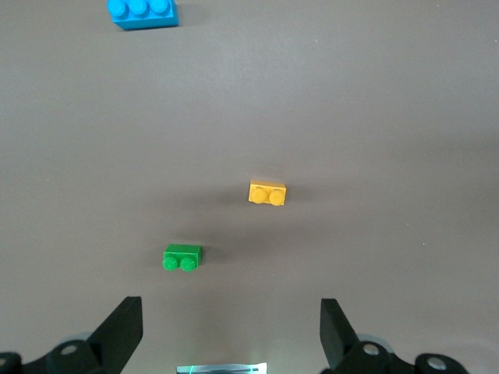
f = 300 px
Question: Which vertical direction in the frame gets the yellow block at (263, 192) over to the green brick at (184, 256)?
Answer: down

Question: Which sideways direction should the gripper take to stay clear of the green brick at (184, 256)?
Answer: right

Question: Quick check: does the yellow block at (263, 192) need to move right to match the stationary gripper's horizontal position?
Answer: no

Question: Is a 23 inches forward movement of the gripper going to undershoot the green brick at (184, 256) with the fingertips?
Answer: no

